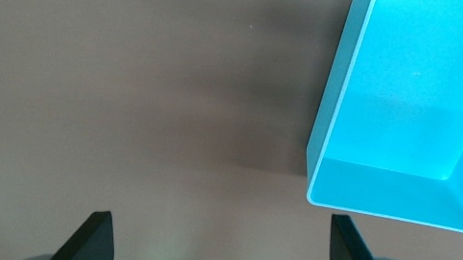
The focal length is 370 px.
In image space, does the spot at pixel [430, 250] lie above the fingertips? no
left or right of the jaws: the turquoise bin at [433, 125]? right
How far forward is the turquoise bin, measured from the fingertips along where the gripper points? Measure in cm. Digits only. 34.8
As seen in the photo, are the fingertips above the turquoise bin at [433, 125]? no
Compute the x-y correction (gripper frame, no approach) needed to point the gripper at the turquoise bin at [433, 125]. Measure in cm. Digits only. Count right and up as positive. 27.1, -3.2
